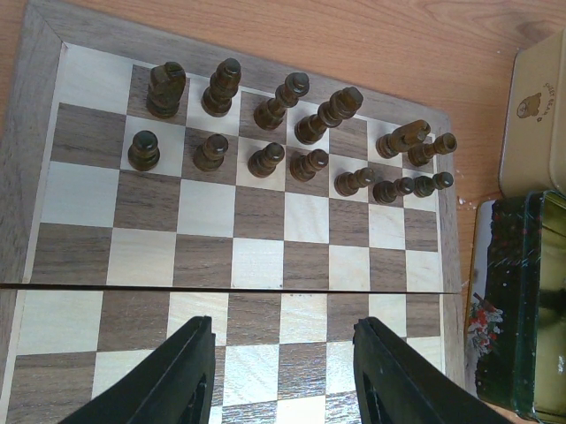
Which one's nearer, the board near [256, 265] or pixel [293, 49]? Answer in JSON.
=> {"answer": "board near [256, 265]"}
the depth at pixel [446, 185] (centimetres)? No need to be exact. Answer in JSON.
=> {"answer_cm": 23}
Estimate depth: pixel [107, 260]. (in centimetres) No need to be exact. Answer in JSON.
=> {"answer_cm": 17}
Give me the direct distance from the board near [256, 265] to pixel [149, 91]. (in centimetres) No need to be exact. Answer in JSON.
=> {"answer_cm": 11}
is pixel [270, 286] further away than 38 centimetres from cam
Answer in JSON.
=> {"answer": false}
